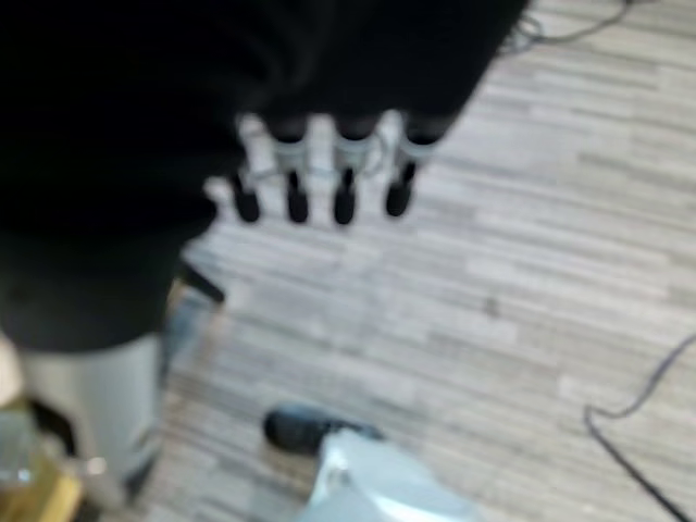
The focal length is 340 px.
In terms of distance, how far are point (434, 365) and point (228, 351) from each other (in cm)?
34.7

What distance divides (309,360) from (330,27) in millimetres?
532

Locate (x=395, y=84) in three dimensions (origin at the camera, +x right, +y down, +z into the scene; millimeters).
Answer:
(21, -65, 116)

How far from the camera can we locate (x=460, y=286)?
0.607 metres

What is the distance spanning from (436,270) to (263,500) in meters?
0.463

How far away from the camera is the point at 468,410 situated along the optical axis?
53.0 cm

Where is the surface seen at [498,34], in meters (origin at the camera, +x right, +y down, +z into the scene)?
(0.052, -0.076, 0.108)

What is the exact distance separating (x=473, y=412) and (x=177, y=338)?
506mm

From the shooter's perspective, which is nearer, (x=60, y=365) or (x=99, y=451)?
(x=60, y=365)

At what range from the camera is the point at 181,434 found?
55.1 cm

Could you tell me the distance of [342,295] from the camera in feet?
2.032

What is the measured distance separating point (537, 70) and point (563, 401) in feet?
2.313

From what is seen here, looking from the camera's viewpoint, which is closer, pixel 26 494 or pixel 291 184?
pixel 291 184

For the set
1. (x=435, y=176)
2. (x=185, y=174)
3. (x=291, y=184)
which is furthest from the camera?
(x=435, y=176)

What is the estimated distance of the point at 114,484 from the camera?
17.6 centimetres

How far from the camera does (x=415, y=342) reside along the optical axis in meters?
0.577

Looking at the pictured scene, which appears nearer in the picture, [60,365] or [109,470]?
[60,365]

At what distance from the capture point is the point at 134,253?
0.104 metres

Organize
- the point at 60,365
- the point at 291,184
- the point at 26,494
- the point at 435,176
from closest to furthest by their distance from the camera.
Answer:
1. the point at 60,365
2. the point at 291,184
3. the point at 26,494
4. the point at 435,176

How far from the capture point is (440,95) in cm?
12.3

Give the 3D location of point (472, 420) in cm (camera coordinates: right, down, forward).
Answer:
(21.3, 21.7, 52.4)

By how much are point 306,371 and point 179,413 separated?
0.215 m

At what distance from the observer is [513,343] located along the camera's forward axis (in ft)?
1.850
